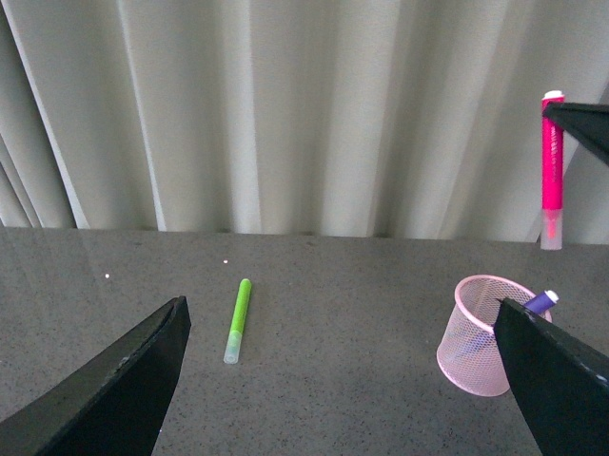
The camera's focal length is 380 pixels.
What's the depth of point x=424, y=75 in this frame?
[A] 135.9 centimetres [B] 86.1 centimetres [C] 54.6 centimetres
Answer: [C] 54.6 centimetres
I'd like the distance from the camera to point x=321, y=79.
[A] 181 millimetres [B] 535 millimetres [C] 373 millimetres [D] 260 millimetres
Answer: [B] 535 millimetres
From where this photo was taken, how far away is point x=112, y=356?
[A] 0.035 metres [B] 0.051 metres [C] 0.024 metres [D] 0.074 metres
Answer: [D] 0.074 metres
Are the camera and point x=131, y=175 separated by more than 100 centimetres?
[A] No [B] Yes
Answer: [A] No
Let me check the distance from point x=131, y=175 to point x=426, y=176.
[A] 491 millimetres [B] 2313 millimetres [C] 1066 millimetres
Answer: [A] 491 millimetres
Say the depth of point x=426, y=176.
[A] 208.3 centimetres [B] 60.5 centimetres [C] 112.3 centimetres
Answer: [B] 60.5 centimetres
